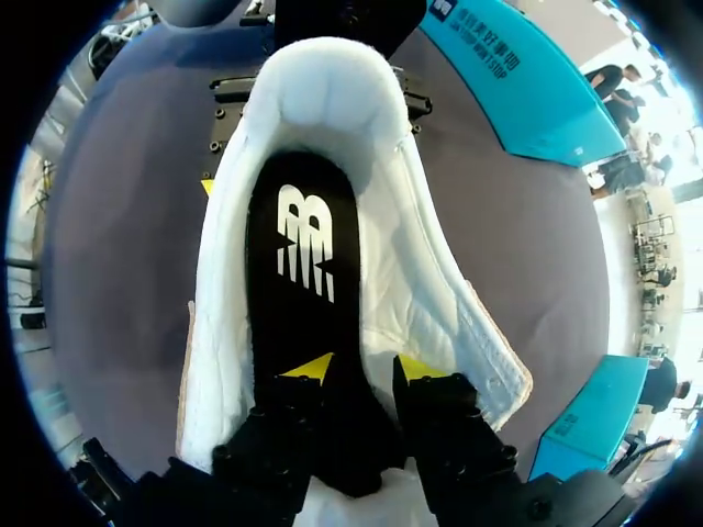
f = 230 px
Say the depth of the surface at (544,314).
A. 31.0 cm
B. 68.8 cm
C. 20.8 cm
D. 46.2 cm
C.
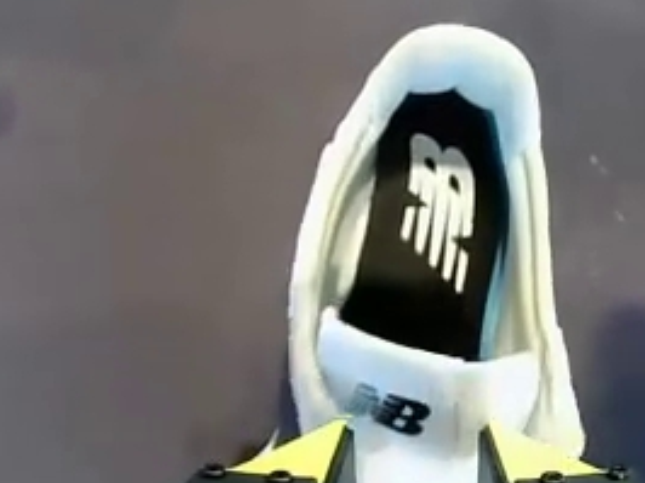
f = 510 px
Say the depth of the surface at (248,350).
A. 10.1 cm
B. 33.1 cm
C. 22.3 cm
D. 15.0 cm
C.
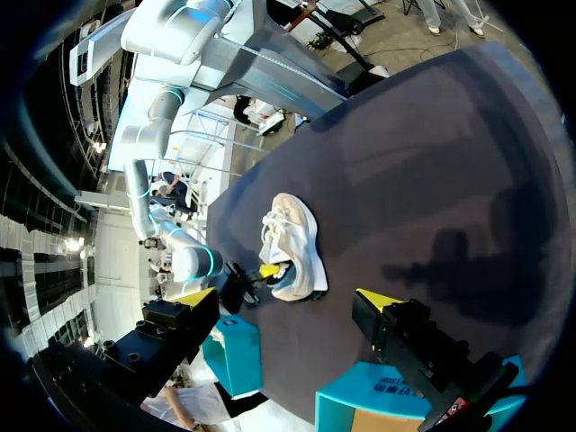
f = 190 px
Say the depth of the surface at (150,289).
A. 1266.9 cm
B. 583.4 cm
B.
